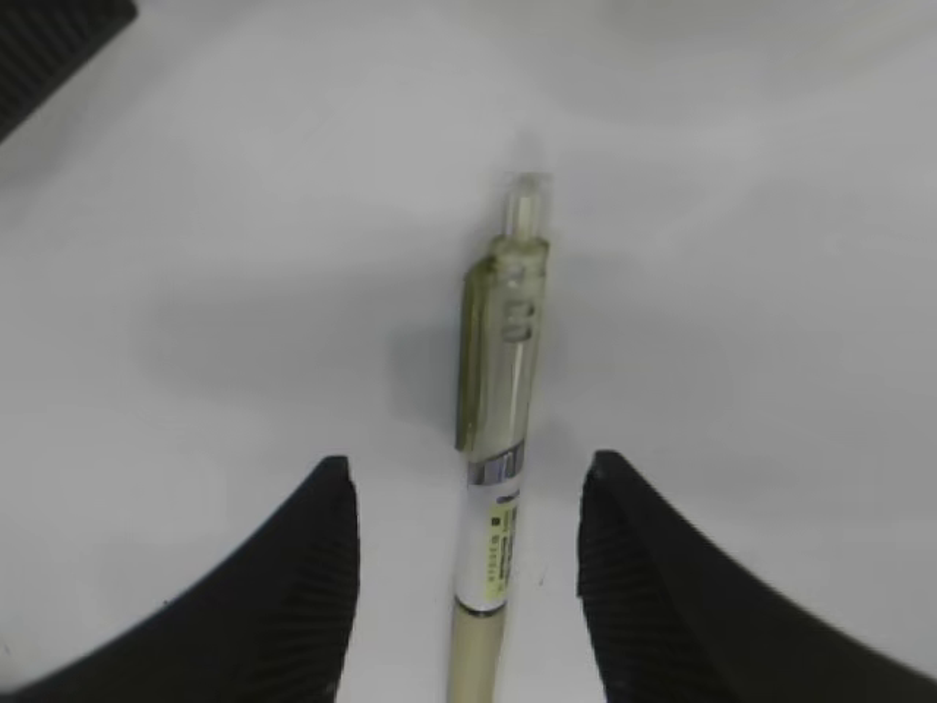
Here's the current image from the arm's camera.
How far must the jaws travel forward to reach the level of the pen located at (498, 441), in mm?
23
